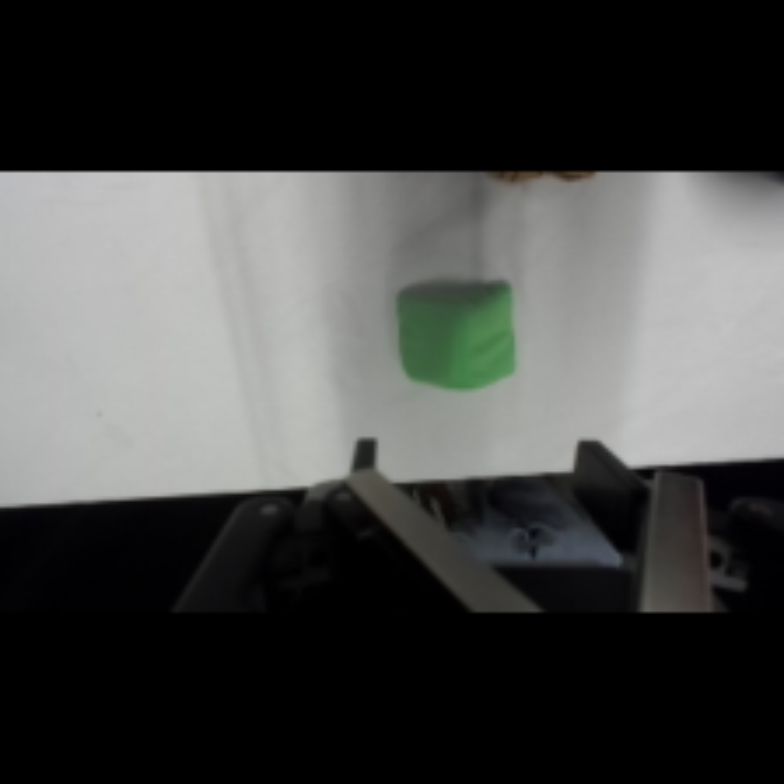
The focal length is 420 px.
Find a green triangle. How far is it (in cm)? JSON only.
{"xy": [456, 334], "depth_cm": 33.8}
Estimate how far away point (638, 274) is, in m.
0.365
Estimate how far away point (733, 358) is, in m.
0.392
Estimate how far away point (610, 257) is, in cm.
36.0
